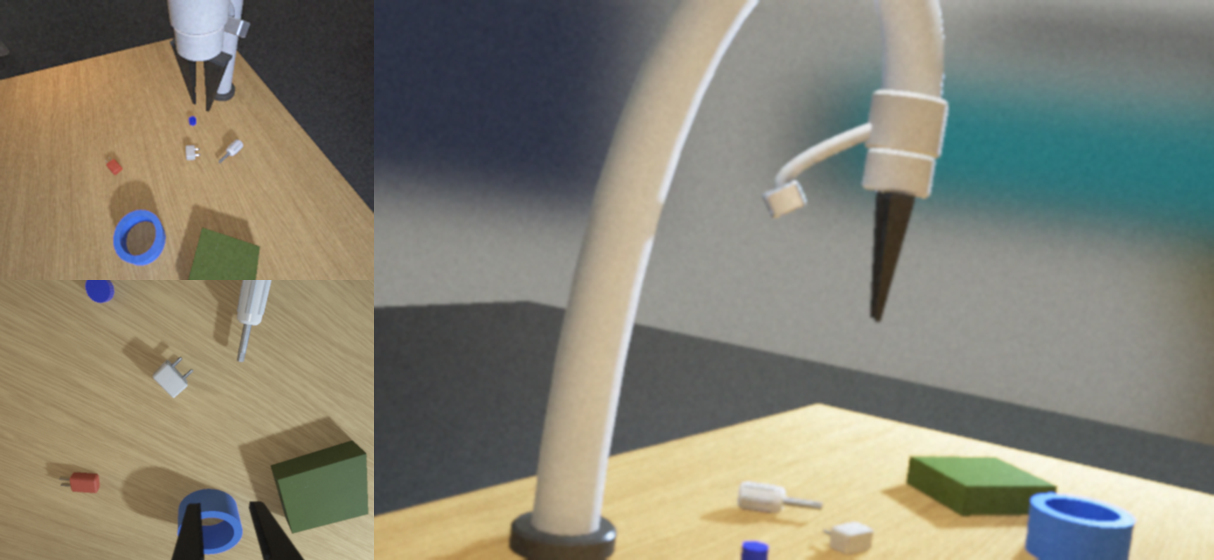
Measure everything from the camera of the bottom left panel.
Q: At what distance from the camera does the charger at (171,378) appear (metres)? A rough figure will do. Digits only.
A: 0.30
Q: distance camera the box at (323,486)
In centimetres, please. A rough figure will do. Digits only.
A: 36
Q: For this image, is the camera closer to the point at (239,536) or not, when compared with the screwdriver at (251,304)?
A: nope
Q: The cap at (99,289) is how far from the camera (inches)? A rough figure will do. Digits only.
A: 10
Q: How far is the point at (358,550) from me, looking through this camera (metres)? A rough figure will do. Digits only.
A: 0.48
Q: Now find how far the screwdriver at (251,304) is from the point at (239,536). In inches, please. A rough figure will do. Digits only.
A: 13
